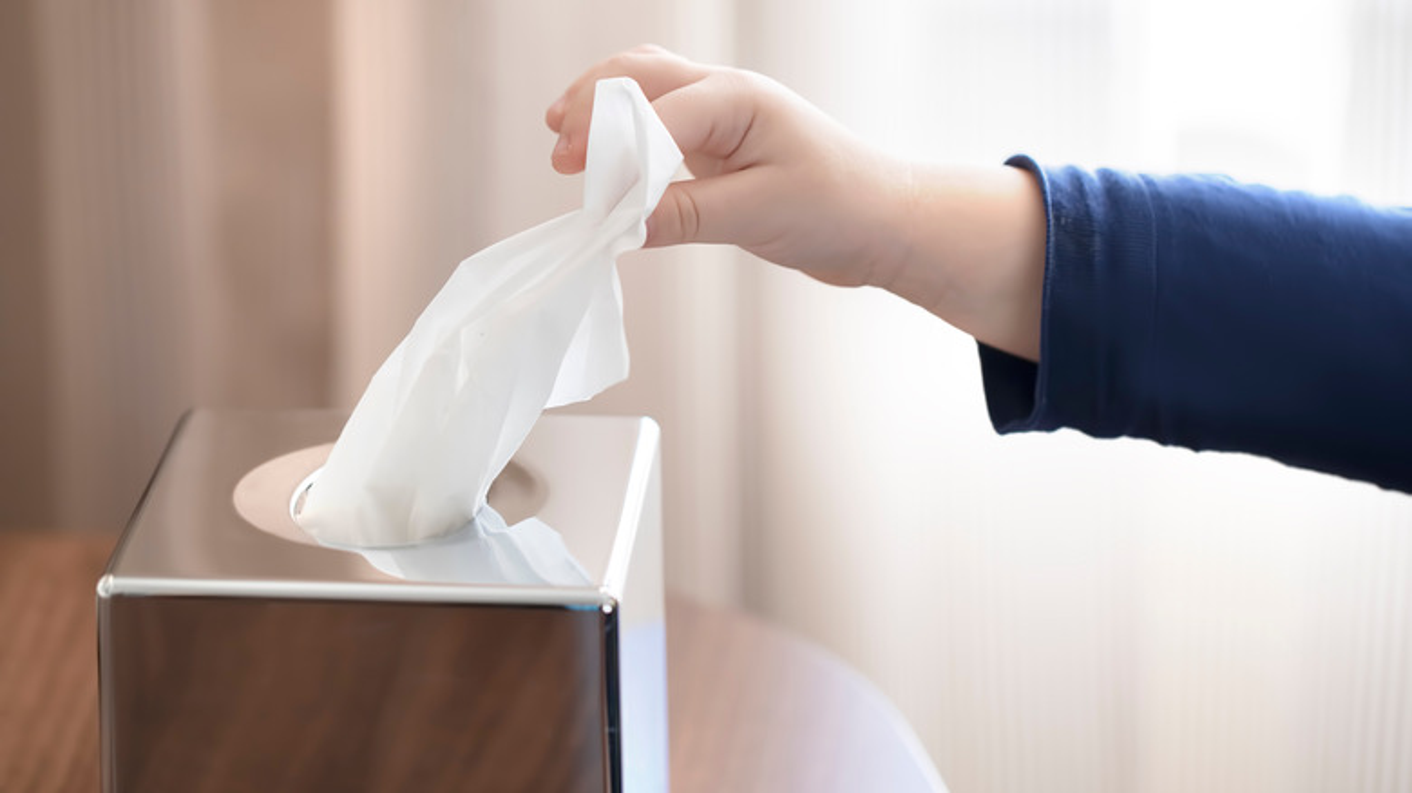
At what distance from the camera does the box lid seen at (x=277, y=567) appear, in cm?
52.7 cm
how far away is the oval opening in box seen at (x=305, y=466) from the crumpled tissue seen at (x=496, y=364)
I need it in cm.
7.7 cm
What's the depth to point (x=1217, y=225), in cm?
72.8 cm
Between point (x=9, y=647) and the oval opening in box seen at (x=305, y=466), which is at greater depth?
point (x=9, y=647)
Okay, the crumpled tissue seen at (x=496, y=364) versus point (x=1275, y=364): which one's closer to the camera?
the crumpled tissue seen at (x=496, y=364)
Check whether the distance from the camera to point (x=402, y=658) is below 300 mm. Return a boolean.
false
